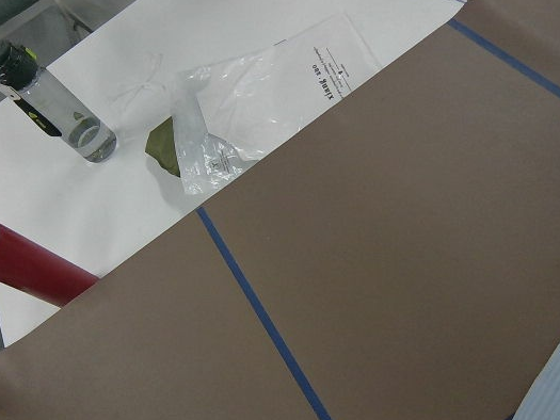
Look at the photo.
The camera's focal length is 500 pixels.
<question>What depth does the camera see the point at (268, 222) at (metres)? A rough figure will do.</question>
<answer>0.59 m.</answer>
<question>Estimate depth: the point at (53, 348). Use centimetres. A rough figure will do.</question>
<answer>61 cm.</answer>
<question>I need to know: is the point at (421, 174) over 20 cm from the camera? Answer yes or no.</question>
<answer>Yes.</answer>
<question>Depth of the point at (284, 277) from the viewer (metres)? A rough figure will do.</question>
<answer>0.55 m.</answer>
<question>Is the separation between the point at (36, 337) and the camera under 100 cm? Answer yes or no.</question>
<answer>Yes.</answer>
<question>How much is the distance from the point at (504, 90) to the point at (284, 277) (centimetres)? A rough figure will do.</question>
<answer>33 cm.</answer>
